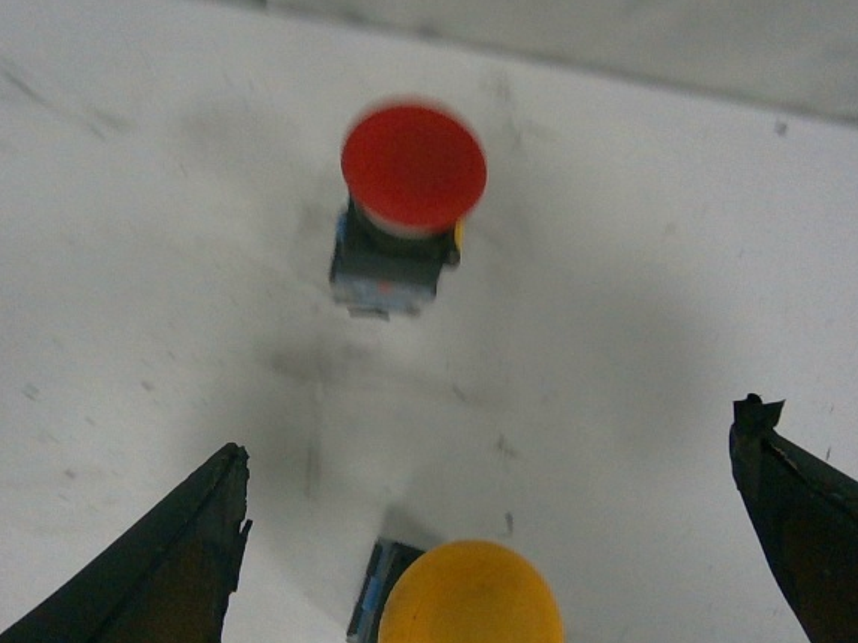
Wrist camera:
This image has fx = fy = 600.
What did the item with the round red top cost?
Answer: Can't tell from the photo.
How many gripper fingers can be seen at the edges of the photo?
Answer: Two gripper fingers can be seen.
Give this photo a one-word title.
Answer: Buttons
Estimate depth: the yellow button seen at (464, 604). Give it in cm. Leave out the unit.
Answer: 11.7
